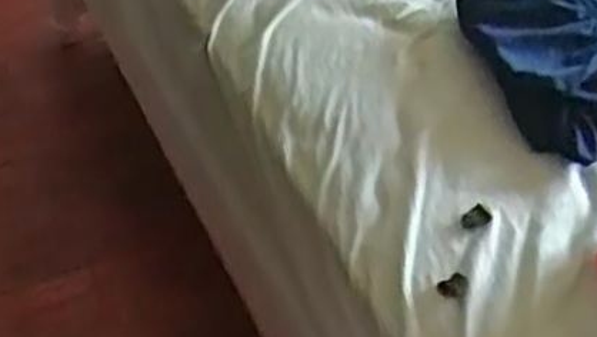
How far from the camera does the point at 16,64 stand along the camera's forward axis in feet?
5.159

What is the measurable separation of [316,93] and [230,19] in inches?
5.78

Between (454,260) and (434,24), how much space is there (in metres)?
0.314

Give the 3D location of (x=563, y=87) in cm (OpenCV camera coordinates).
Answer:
(27.7, -8.5, 98.9)

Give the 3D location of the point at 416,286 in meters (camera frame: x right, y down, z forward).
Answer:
(0.110, 0.110, 0.897)

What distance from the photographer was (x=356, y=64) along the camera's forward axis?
1.039 m

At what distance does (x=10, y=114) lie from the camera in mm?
1580

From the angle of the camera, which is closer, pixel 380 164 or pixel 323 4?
pixel 380 164

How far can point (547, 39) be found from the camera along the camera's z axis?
1.041 metres

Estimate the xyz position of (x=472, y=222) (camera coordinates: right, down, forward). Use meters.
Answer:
(0.170, 0.052, 0.935)

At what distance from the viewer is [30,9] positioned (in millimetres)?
1566

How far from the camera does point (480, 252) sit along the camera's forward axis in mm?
916

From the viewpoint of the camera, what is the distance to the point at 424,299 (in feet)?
2.919

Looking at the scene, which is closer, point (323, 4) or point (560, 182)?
point (560, 182)

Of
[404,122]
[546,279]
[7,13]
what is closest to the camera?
[546,279]

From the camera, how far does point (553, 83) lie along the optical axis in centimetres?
98.9

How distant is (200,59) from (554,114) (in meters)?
0.408

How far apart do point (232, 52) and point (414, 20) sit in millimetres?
218

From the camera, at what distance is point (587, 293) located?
896 mm

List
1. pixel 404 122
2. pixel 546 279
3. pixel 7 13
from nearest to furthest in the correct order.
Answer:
pixel 546 279
pixel 404 122
pixel 7 13

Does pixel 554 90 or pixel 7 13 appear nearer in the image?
pixel 554 90

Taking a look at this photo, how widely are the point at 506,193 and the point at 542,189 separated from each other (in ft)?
0.125

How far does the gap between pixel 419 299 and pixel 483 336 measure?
66 mm
